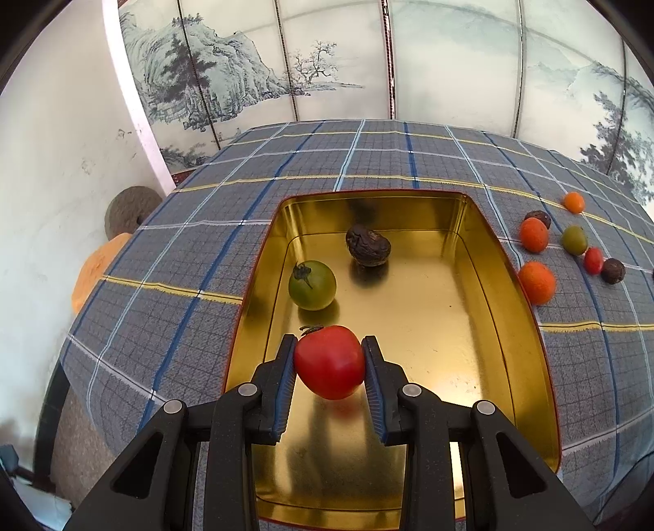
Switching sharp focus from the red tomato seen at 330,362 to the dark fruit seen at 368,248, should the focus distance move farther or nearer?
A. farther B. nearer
A
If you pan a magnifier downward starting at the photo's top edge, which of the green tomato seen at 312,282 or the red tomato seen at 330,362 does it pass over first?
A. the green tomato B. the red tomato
A
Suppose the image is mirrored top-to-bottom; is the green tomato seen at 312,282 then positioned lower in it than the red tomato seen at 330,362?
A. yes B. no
A
